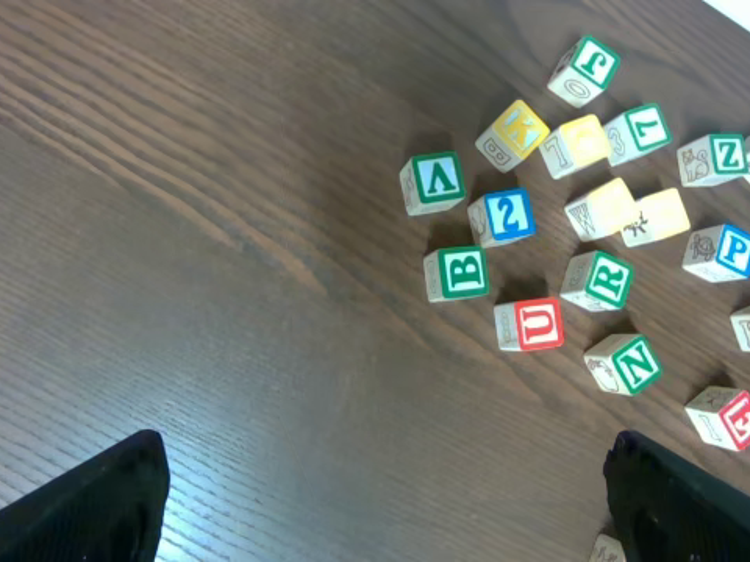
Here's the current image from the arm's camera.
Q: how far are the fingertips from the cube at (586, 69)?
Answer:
I estimate 33.0 centimeters.
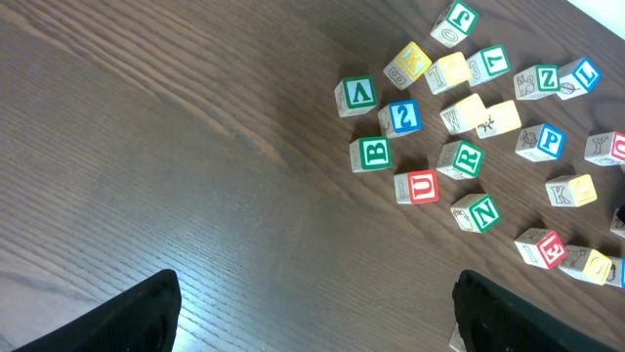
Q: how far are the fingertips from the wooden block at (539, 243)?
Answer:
I estimate 33.0 centimeters.
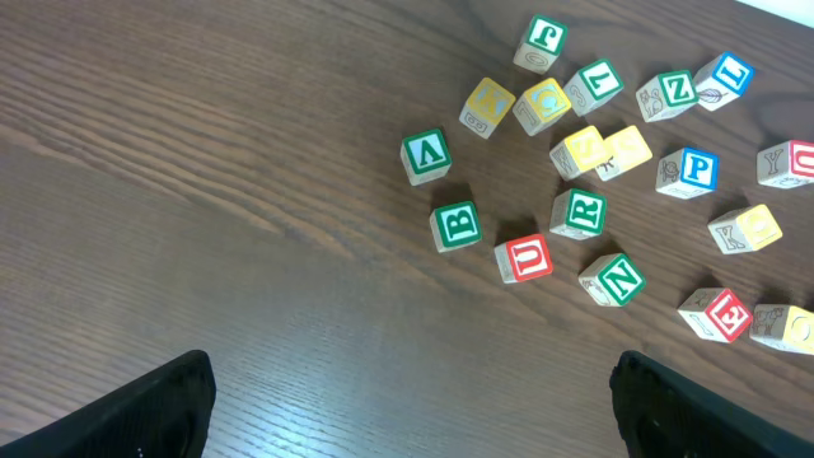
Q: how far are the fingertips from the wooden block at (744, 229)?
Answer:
I estimate 34.8 centimeters.
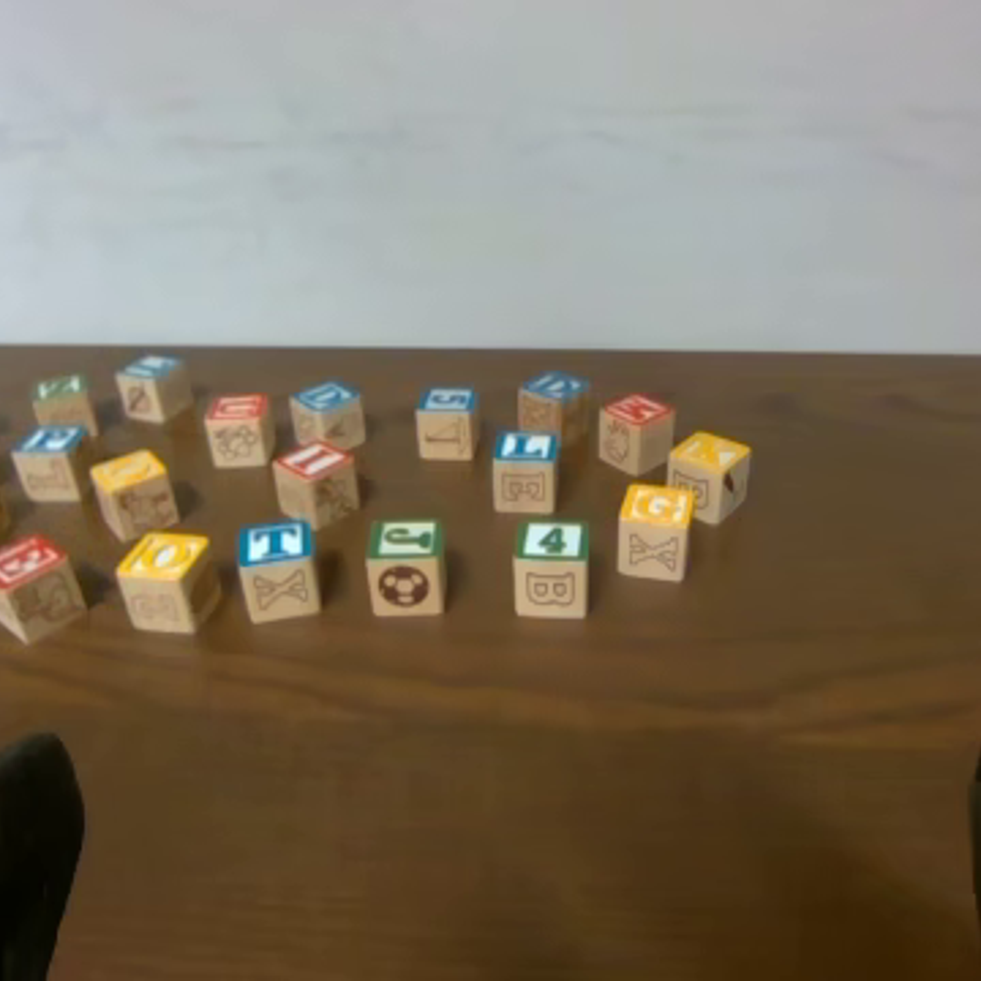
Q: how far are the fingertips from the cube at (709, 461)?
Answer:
I estimate 34.4 centimeters.
